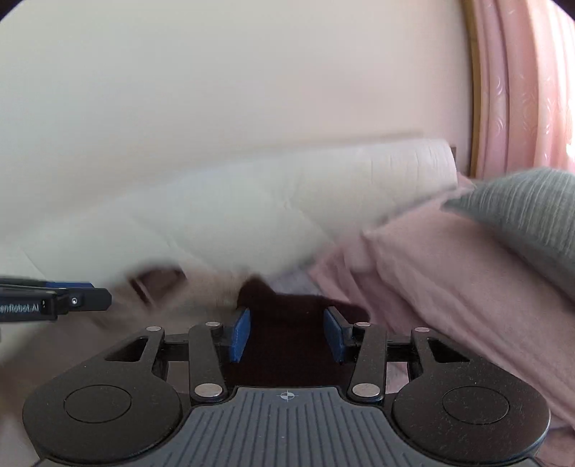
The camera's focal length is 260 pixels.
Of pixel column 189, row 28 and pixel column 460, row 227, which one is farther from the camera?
Pixel column 189, row 28
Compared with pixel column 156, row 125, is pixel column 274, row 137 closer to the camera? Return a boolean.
False
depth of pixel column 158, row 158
~48.5 cm
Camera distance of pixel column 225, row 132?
~54.4 cm
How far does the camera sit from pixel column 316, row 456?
~3.7 cm
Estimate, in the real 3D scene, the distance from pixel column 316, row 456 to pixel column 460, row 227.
~41.6 cm
